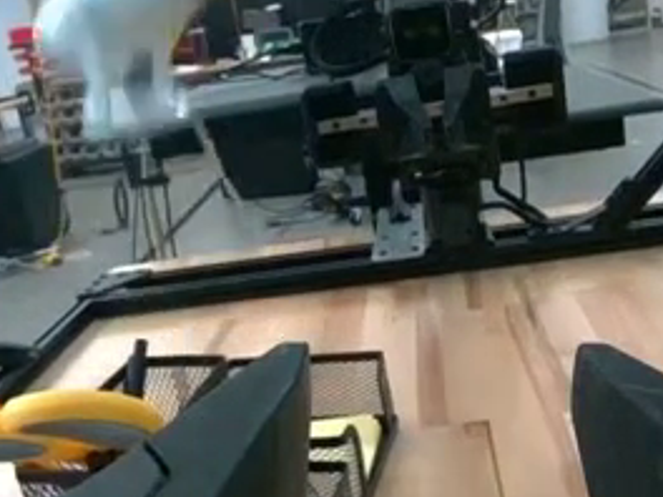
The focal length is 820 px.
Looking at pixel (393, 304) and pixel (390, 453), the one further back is pixel (393, 304).
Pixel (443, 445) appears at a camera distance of 48.5cm.
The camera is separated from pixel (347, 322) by 69.5cm.
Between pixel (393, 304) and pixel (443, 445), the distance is 24.0cm.
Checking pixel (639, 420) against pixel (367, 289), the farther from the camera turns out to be pixel (367, 289).
